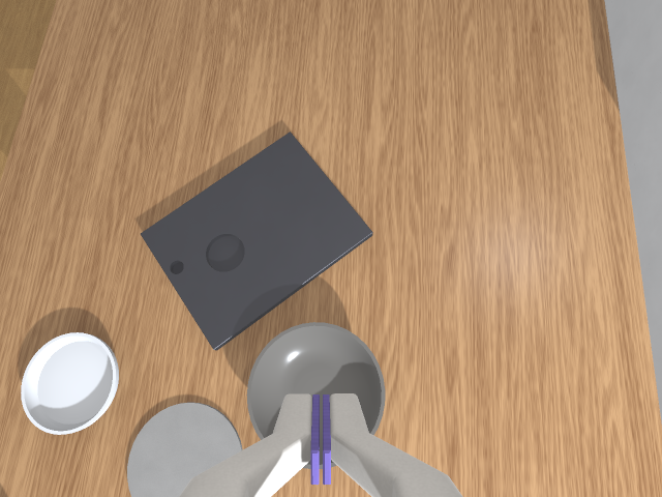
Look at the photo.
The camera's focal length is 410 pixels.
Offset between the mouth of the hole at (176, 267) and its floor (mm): 7
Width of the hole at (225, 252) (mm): 37
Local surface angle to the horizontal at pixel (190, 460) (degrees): 0
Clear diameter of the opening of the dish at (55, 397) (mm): 80
